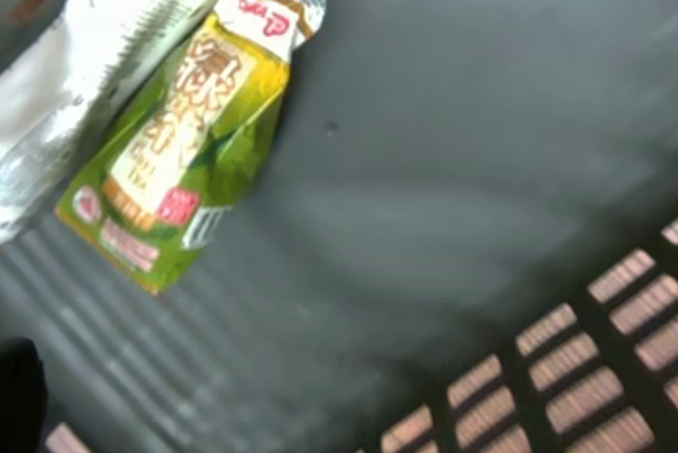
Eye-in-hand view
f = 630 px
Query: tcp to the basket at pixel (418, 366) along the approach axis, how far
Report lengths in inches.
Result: 6 inches
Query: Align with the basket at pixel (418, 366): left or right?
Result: Right
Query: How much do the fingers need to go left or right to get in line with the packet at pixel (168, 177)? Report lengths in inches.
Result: Left by 3 inches
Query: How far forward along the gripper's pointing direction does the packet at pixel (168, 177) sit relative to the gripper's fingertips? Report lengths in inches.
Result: 5 inches
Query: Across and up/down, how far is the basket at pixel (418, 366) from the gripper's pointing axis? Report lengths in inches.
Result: Right by 1 inch; down by 5 inches
